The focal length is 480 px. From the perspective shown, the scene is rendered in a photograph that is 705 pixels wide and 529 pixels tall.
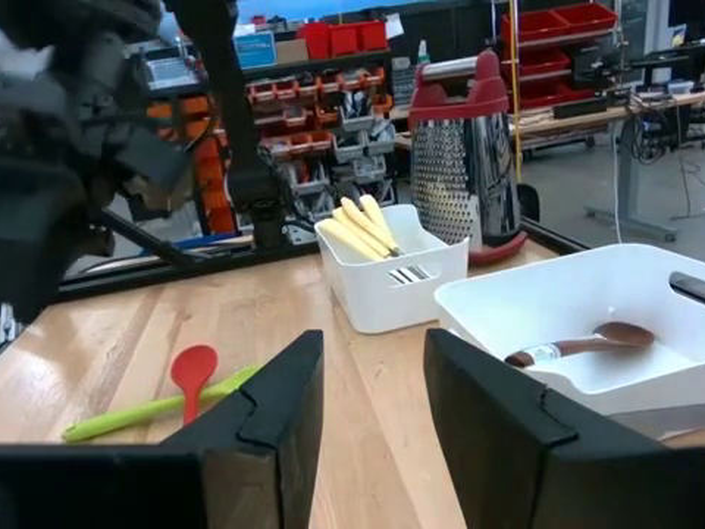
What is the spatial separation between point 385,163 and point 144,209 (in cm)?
224.2

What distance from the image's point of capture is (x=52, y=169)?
0.253 m

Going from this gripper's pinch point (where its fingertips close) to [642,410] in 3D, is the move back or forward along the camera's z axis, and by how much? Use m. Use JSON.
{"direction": "forward", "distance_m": 0.182}

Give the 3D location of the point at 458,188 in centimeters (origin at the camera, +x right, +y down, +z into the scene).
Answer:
(13.5, -9.7, 62.2)

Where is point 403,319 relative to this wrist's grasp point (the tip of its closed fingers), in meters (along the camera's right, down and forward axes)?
(0.047, 0.037, 0.386)

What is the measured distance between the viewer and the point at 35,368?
1.734 ft

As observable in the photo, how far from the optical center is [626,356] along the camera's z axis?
40.5 cm

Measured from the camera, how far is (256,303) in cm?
62.3

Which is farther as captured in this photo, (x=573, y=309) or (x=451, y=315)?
(x=573, y=309)

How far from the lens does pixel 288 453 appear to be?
0.062 m

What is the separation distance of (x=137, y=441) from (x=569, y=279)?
1.275 feet

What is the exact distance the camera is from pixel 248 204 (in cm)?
74.7

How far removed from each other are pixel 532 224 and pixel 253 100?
1939mm

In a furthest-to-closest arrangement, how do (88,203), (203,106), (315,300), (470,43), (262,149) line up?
(470,43) > (203,106) > (262,149) > (315,300) > (88,203)

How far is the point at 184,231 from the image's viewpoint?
296.9 centimetres

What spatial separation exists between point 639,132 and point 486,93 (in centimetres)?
309.3

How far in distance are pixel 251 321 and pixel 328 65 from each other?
2115 mm

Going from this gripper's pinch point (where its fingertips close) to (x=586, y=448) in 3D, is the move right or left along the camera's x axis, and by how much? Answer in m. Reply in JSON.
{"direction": "right", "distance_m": 0.024}

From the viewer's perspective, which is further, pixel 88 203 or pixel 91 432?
pixel 91 432

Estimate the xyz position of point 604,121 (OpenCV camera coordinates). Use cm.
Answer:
(144.4, -82.4, 282.0)

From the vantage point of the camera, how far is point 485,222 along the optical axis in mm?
633

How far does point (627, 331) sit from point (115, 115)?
1.429ft

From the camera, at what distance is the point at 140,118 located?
317 mm

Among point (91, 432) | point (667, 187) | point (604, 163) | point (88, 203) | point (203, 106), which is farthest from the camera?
point (604, 163)

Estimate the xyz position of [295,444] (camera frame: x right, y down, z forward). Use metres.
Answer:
(-0.008, 0.025, 0.066)

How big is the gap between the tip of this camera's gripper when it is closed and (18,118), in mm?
230

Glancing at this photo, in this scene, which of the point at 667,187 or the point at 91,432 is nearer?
the point at 91,432
